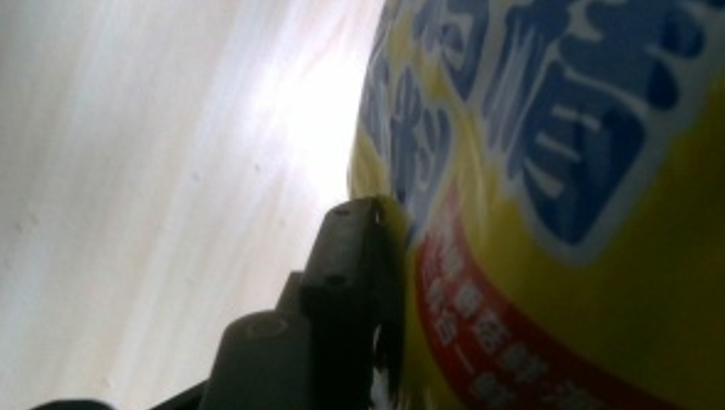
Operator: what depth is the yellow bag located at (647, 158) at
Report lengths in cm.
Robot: 4.5cm
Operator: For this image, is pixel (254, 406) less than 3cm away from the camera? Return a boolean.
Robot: False
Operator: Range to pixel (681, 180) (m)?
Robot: 0.044m
